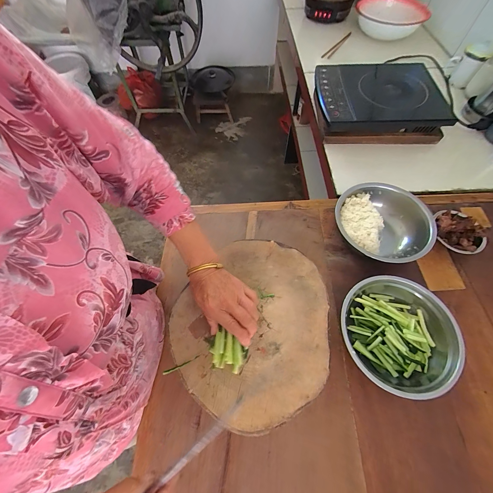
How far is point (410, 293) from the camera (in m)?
0.398
